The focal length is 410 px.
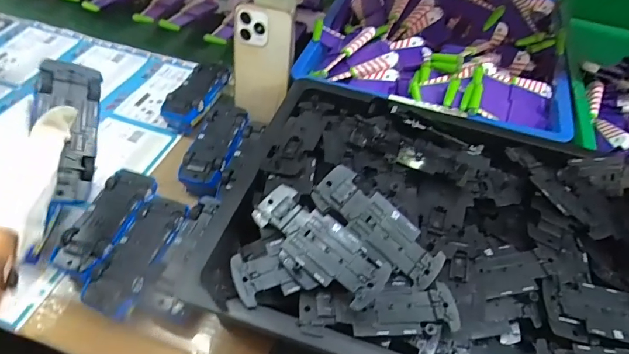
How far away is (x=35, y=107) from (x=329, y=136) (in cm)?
27.5

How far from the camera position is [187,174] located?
0.488 meters

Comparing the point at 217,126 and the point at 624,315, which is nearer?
the point at 624,315

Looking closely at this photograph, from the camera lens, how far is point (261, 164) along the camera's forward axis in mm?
425

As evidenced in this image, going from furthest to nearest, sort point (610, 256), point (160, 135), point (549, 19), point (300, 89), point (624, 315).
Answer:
point (549, 19) > point (160, 135) > point (300, 89) > point (610, 256) > point (624, 315)

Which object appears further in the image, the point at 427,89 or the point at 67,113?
the point at 427,89

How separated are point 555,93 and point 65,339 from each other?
0.659 m

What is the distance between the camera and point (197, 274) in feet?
1.120

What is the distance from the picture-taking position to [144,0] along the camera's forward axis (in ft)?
2.667

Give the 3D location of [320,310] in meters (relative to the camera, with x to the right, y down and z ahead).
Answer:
(0.004, 0.108, 0.329)

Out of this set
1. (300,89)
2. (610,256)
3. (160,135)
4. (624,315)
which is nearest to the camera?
(624,315)

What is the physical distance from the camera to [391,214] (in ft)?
1.177

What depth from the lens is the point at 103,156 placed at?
54.7 centimetres

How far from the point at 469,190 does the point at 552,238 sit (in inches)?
3.44

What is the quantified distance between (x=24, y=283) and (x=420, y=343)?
1.306ft

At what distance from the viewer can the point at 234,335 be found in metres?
0.401

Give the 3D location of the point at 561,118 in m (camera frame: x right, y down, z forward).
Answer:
(0.318, -0.075, 0.525)

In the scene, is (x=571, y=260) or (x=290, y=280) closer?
(x=290, y=280)

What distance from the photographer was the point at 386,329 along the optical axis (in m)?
0.319

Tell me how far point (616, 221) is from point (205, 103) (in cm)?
51.1

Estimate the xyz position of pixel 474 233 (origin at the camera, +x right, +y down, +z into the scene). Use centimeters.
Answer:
(15.7, 5.6, 39.8)

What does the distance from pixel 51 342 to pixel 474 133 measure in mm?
498

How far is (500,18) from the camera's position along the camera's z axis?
64.7cm
